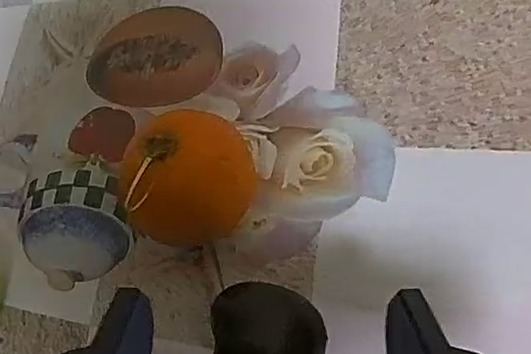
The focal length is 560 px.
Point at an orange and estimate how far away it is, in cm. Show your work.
Position in the image: (189, 177)
Endpoints: (160, 243), (217, 115)
Size in the image = √((217 − 160)² + (243 − 115)²) = 140 px
Real size ≈ 3.7 cm
Depth = focal length × real size ÷ size in the image = 560 × 3.7 ÷ 140 = 14.8 cm
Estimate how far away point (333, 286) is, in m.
0.148
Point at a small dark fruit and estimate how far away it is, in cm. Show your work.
Position in the image: (267, 340)
Endpoints: (212, 339), (327, 339)
Size in the image = 327 − 212 = 115 px
Real size ≈ 2.8 cm
Depth = focal length × real size ÷ size in the image = 560 × 2.8 ÷ 115 = 13.6 cm
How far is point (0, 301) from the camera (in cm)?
17.4
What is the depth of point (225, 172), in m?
0.142
